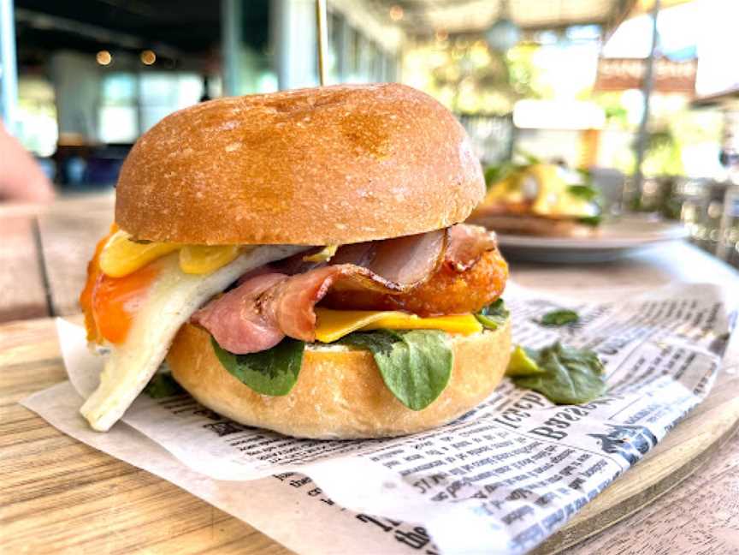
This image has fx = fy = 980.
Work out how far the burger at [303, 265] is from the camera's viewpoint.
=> 33.3 centimeters
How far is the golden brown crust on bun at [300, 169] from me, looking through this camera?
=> 30.0 centimeters
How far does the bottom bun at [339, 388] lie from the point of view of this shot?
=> 30.8 centimeters
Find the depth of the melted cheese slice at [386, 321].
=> 31.8 centimeters
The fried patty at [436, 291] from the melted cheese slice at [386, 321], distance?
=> 2.4 centimeters
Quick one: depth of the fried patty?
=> 33.1 centimeters
